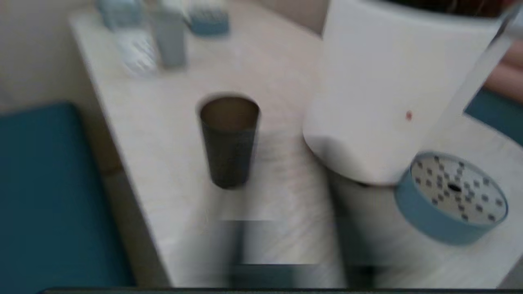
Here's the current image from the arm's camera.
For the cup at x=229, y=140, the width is 6.3 centimeters.
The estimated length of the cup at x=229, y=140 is 12.9 centimeters.
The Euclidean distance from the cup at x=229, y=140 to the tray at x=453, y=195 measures 30.0 centimeters.
